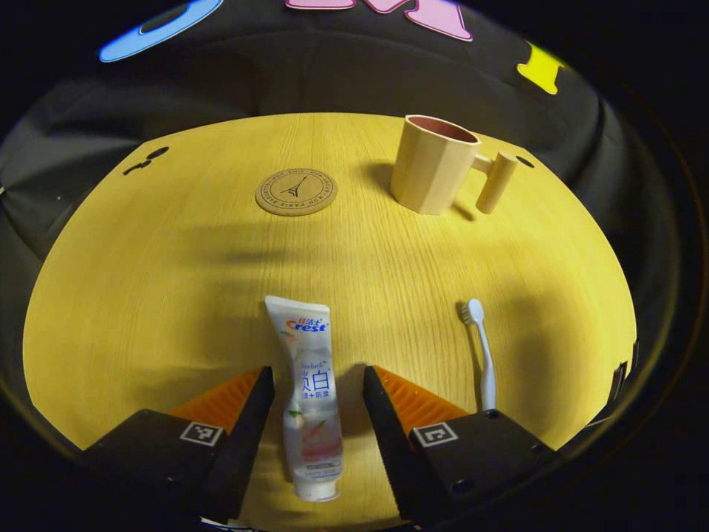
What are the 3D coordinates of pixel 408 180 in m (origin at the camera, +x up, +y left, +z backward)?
(0.101, -0.059, -0.231)

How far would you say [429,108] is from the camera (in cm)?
41.6

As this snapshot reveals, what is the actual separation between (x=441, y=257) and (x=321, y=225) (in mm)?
125

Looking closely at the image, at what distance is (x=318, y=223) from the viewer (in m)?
0.236

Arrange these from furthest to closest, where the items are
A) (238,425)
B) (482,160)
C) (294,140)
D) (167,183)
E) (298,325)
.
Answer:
(294,140)
(167,183)
(482,160)
(298,325)
(238,425)

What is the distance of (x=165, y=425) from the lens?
0.045 metres

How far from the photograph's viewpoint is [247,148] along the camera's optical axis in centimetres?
32.3

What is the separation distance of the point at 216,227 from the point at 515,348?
33.3cm

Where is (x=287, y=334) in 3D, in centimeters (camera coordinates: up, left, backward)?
(-5.1, 4.3, -14.5)

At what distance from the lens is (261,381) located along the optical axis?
0.357ft

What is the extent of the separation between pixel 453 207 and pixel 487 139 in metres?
0.430

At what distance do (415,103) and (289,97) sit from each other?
0.278 m

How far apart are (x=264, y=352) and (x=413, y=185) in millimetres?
226

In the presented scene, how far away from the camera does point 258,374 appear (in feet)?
0.376

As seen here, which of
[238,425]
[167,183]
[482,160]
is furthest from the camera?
[167,183]

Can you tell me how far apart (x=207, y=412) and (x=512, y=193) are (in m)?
0.502

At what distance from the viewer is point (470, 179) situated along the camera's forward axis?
328 millimetres

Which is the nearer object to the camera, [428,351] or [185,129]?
[428,351]

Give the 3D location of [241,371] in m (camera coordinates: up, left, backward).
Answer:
(-0.087, 0.079, -0.141)

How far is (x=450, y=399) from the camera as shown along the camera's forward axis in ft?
0.477

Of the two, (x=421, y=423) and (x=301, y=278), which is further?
(x=301, y=278)

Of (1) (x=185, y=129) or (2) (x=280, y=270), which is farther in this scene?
(1) (x=185, y=129)

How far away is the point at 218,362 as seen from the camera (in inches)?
5.59
